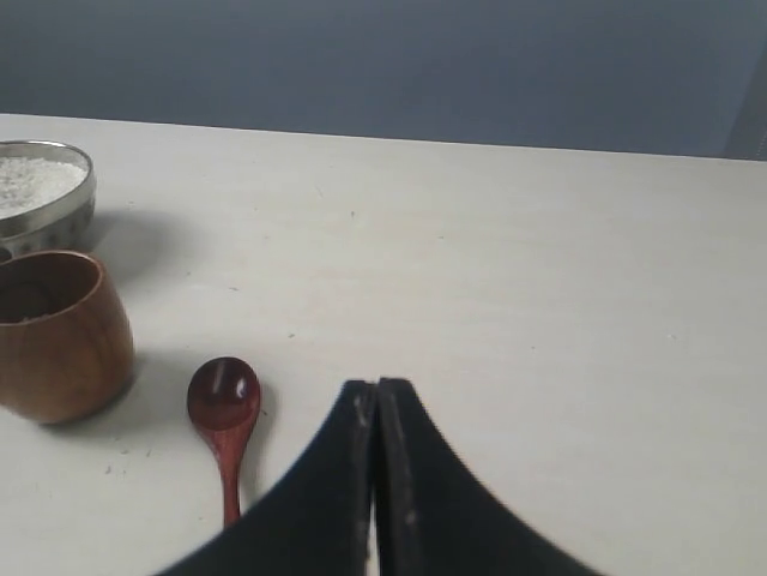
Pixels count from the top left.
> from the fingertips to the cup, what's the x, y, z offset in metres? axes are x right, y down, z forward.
(-0.162, 0.007, 0.177)
